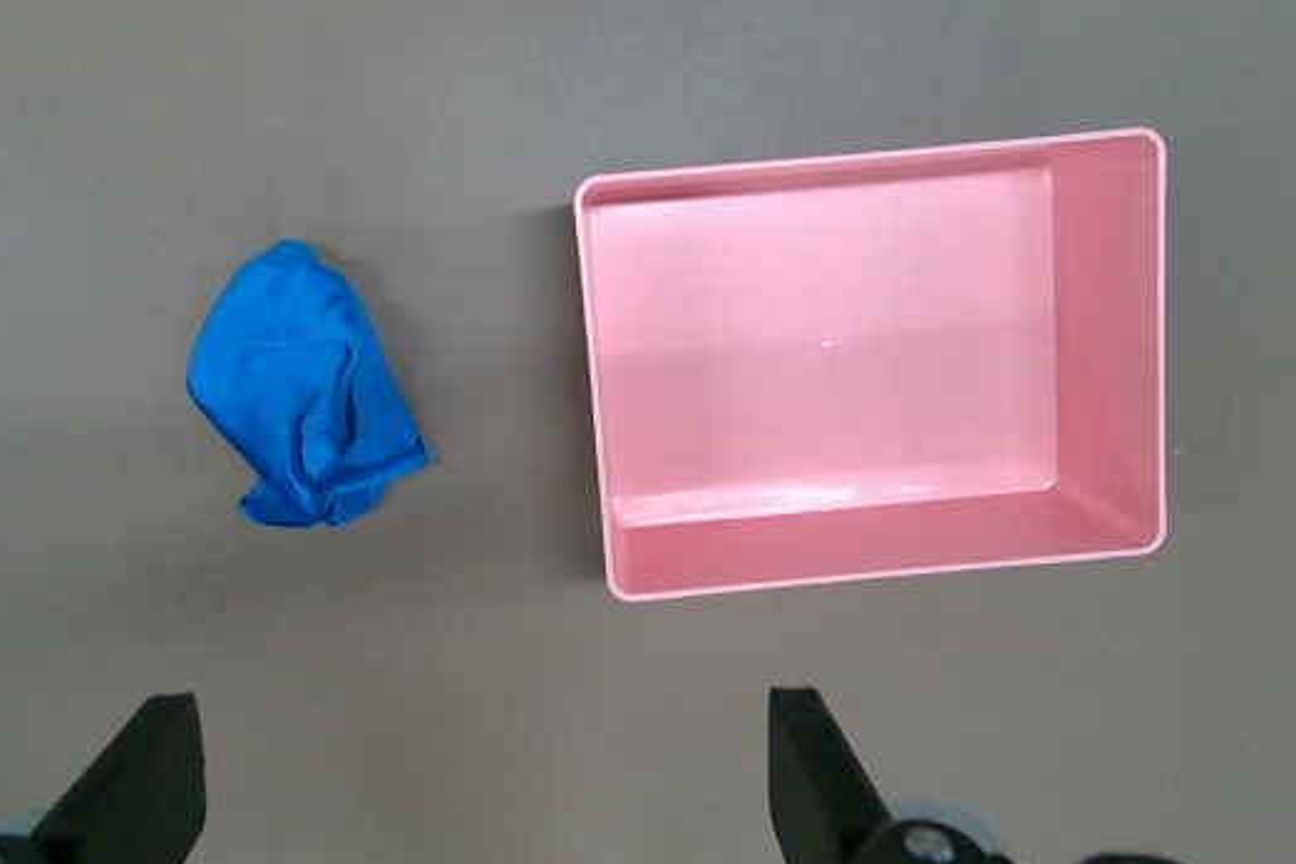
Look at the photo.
Query: Judging by the photo, is the fabric at (286, 378) more to the left or more to the right than the pink bin at (877, 366)? Return JSON.
Result: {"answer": "left"}
Query: Considering the gripper fingers open to 7 centimetres, is the fabric at (286, 378) too wide to fit between them? Return JSON.
Result: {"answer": true}
